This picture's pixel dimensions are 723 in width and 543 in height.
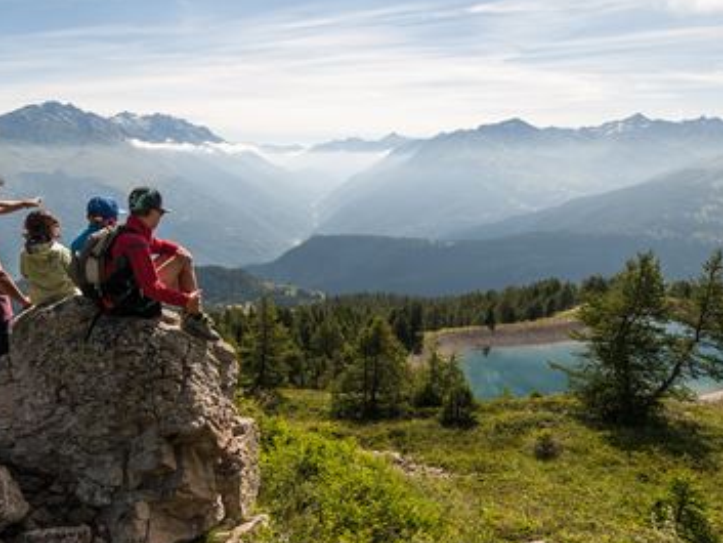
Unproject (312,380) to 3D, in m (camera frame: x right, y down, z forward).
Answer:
(-6.88, 15.21, 73.89)

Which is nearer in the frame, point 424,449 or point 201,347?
point 201,347

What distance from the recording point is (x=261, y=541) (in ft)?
27.2

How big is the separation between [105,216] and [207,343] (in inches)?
108

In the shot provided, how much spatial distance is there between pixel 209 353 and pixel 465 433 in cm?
2432

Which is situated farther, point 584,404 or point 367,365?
point 367,365

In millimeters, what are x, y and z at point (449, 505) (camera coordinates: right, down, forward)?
(2110, 5718, 13006)

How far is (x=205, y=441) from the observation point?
316 inches

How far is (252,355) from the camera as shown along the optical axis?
44.9 m

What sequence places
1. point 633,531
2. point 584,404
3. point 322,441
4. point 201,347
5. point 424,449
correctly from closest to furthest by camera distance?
point 201,347 < point 633,531 < point 322,441 < point 424,449 < point 584,404

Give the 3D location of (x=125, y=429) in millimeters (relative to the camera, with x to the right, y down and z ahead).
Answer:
(-3482, 2354, 7756)

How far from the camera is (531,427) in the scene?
98.3 ft

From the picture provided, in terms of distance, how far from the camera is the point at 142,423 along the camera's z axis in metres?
7.77

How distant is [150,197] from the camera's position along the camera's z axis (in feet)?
26.8

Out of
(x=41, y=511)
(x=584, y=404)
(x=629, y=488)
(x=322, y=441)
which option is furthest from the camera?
(x=584, y=404)

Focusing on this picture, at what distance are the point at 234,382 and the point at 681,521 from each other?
11.6 metres

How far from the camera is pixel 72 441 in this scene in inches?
306

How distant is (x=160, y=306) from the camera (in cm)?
854

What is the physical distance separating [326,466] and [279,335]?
34.6 meters

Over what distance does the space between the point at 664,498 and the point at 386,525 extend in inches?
366

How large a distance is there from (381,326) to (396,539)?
98.1 feet

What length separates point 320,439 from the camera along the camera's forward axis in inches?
611

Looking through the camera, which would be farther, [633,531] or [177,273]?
[633,531]
